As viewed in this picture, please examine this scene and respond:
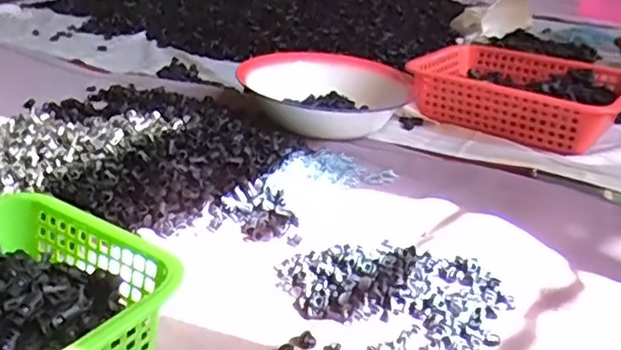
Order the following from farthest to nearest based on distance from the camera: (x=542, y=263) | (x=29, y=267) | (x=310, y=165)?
(x=310, y=165), (x=542, y=263), (x=29, y=267)

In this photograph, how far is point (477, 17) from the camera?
4.467ft

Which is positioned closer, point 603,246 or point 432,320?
point 432,320

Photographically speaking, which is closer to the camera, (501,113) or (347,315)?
(347,315)

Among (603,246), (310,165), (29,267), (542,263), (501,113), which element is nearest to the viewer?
(29,267)

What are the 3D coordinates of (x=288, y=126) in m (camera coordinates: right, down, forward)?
(-0.031, -0.068, 0.837)

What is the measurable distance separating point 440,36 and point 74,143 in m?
1.014

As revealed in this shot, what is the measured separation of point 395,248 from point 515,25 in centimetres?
128.9

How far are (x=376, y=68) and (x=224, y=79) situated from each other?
1.008 feet

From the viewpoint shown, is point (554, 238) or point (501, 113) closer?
point (554, 238)

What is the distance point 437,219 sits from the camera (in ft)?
2.145

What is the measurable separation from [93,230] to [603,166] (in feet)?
2.178

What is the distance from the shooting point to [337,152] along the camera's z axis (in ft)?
2.638

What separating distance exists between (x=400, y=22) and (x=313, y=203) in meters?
0.846

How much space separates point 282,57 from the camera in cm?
96.4

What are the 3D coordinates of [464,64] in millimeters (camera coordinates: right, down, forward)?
(276, -199, 1074)

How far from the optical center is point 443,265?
22.18 inches

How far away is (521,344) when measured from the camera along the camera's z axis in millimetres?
472

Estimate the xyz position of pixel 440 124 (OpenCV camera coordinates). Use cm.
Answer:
(20.4, -8.0, 93.9)

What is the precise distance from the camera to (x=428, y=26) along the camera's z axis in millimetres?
1463

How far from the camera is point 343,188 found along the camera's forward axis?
715 mm

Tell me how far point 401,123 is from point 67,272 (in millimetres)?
594

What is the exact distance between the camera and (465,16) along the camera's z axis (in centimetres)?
138.7
